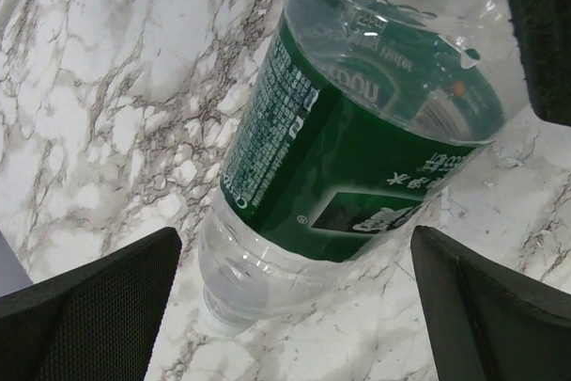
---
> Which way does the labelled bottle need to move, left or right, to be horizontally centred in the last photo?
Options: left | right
left
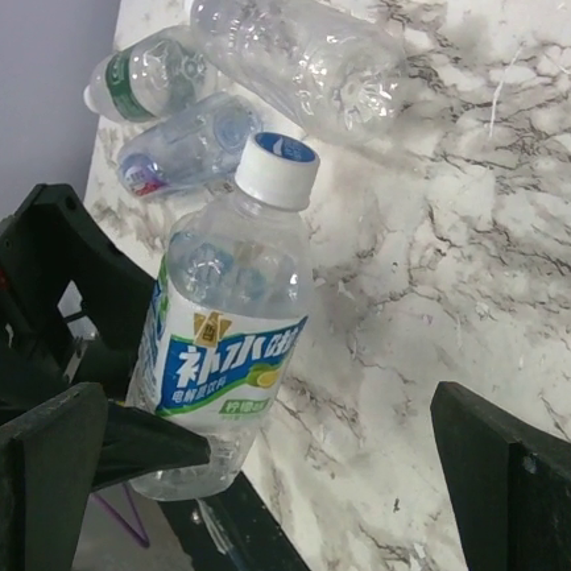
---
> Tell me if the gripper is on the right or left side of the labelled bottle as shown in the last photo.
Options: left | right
right
